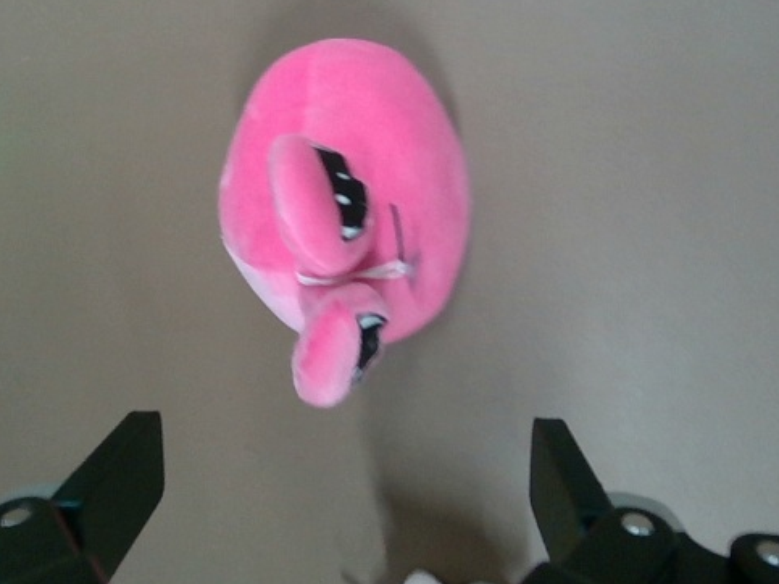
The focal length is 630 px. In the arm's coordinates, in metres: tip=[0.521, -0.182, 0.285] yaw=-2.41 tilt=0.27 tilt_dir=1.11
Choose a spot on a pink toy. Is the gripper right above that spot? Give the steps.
Pink toy: pixel (344, 204)
Spot straight below the gripper: (457, 263)
Gap right in the picture ≈ -0.033 m
Gap up in the picture ≈ 0.050 m
Picture right, in the arm's axes = (cos(yaw), sin(yaw)) = (cos(-2.41), sin(-2.41)) = (-0.744, -0.668)
Picture up, in the arm's axes = (-sin(yaw), cos(yaw)) = (0.668, -0.744)
Move = gap right × picture right + gap up × picture up = -0.033 × (-0.744, -0.668) + 0.050 × (0.668, -0.744) = (0.058, -0.015) m
Target = tip + move = (0.521, -0.182) + (0.058, -0.015) = (0.579, -0.197) m
Length of the move = √(0.058² + (-0.015)²) = 0.060 m
Lined up (within 0.02 m)? 0.060 ≥ 0.02, so no
